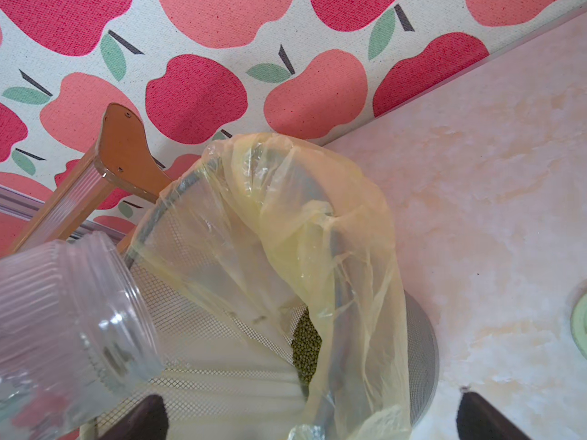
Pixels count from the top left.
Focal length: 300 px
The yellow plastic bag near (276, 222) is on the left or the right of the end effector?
left
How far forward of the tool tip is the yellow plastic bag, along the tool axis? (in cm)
10.4
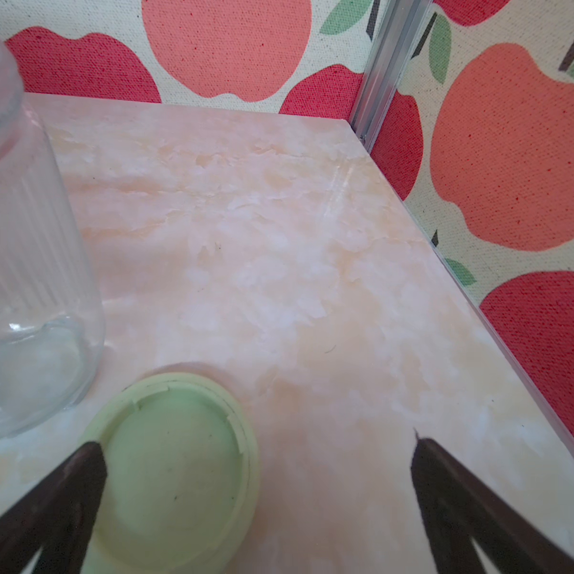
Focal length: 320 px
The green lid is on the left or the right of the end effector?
left
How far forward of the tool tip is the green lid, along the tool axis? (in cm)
4.2
